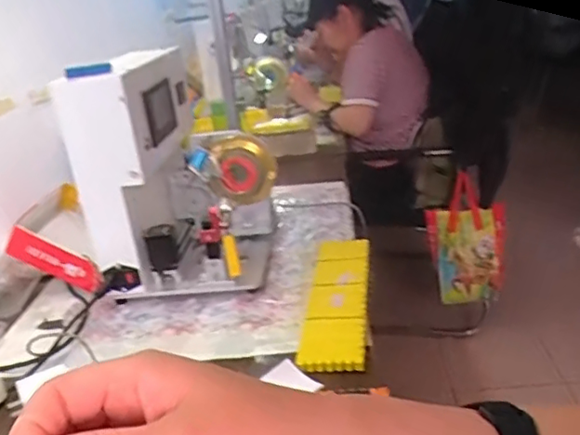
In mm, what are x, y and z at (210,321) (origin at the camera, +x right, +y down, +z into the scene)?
(-113, 148, 846)

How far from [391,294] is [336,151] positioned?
519 millimetres

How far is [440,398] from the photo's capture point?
1606 mm

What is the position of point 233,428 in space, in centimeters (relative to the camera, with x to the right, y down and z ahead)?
(-2.3, 8.7, 24.4)

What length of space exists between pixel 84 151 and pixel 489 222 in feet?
3.753

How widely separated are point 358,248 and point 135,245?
352 mm

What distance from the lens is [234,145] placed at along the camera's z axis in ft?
3.332

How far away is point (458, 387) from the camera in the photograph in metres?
1.593

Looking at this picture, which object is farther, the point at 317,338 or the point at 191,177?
the point at 191,177

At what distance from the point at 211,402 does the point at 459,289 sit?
60.79 inches

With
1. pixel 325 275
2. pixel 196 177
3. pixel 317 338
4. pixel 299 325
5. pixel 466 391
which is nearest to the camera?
pixel 317 338

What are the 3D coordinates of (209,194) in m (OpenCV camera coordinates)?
(-0.142, -0.040, 1.049)

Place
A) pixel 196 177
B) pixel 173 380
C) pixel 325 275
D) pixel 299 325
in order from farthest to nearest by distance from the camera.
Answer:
1. pixel 196 177
2. pixel 325 275
3. pixel 299 325
4. pixel 173 380

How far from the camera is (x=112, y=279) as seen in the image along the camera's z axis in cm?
89.7

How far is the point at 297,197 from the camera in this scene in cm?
127.6

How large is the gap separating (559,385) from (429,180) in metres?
0.633

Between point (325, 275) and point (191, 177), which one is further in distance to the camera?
point (191, 177)

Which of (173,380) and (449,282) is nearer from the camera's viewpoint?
(173,380)

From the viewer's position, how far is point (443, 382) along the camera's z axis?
1604mm

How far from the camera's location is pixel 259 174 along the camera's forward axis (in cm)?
103.2

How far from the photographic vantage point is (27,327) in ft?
2.973

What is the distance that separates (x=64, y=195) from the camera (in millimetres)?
1142

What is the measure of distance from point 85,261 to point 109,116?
25.5cm
